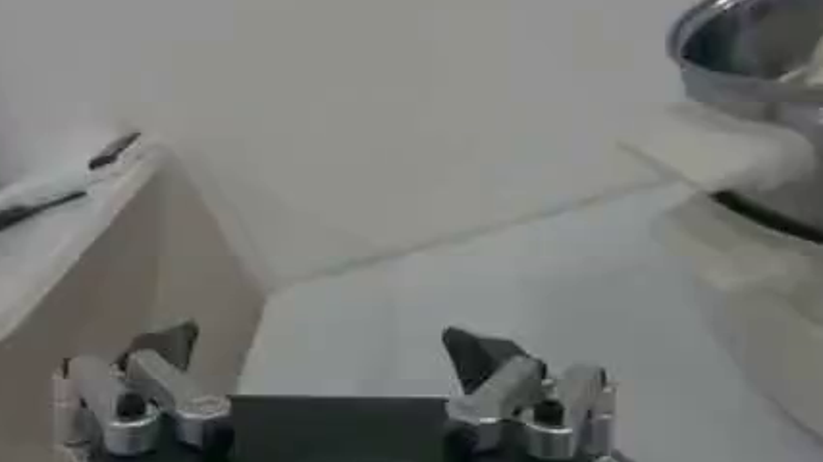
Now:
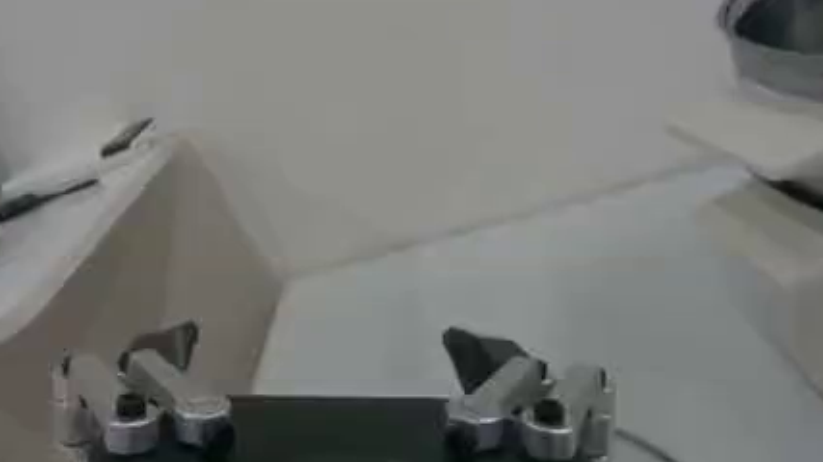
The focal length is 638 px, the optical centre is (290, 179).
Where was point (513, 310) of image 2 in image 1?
[487, 319]
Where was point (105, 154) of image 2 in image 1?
[92, 167]
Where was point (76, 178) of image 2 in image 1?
[64, 190]
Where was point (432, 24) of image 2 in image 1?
[410, 41]
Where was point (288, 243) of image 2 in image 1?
[272, 254]
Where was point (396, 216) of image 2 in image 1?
[377, 227]
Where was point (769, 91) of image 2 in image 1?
[711, 110]
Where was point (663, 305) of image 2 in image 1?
[629, 314]
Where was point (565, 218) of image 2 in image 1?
[540, 229]
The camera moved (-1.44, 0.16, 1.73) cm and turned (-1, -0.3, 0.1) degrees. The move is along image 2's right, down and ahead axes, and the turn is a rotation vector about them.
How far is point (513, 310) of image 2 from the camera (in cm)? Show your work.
Match in image 1: (487, 319)
Lens distortion: small
Corrected for the turn = (487, 319) rotated by (1, 0.3, -0.1) degrees = (490, 307)
Shift in x = 490 - 513 = -23 px
Pixels from centre = 490 - 290 = 200 px
Depth = (focal length * move right - pixels from centre * move ahead) / shift = (638 * (-1.44) - 200 * 1.73) / (-23) = (-918.72 - 346) / (-23) = -1264.72 / (-23) = 55.0 cm
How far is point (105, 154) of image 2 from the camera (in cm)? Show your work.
Match in image 1: (92, 167)
Lens distortion: small
Corrected for the turn = (92, 167) rotated by (1, 0.3, -0.1) degrees = (96, 156)
Shift in x = 96 - 105 = -9 px, too small to triangulate
Estimated depth: about 63.9 cm
